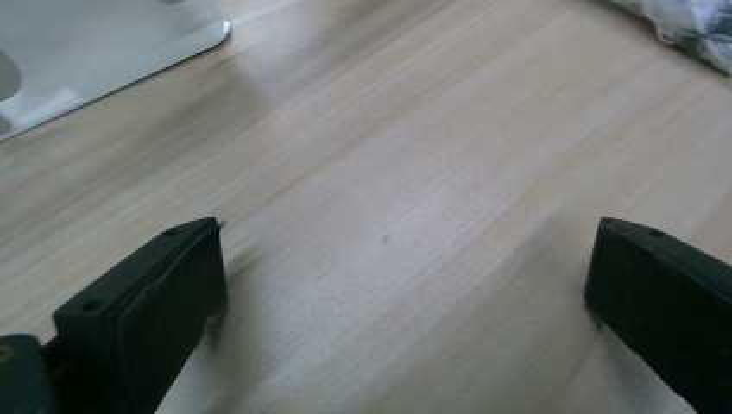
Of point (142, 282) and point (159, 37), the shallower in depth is point (142, 282).
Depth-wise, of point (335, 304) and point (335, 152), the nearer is point (335, 304).
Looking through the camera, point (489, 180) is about 12 cm away.
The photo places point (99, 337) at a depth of 5 cm.
